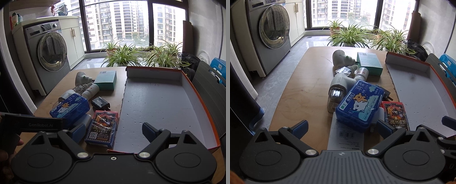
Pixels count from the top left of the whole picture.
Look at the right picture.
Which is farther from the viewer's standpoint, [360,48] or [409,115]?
[360,48]

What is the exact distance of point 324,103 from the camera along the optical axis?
24.3 centimetres

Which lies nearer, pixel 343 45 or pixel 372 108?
pixel 372 108

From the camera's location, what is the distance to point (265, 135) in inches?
2.71

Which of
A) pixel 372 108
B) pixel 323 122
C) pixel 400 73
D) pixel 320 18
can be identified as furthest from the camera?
pixel 320 18

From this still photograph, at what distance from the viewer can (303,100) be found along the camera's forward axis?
245 mm

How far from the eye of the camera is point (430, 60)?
68.0 centimetres

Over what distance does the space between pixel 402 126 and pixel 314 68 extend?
30.4cm

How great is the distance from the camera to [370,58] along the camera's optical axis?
0.33 meters

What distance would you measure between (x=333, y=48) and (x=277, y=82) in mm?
685

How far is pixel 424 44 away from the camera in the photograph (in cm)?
113.5

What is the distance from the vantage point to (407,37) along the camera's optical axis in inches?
52.23

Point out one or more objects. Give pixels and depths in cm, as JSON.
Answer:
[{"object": "teal box", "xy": [369, 63], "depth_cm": 31.0}, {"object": "card pack", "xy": [395, 114], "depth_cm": 20.6}, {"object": "wooden table", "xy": [303, 90], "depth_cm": 26.5}, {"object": "washing machine", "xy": [268, 38], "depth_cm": 67.9}, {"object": "blue plastic box", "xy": [360, 106], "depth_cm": 16.7}, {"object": "white flat box", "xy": [346, 138], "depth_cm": 16.5}]

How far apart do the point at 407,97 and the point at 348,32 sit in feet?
3.53

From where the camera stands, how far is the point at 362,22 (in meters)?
1.52

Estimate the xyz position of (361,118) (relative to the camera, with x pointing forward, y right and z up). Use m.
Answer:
(0.153, 0.028, -0.032)

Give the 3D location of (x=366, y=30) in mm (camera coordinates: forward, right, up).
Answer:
(1490, 403, 1101)

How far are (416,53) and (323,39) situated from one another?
1.43 meters
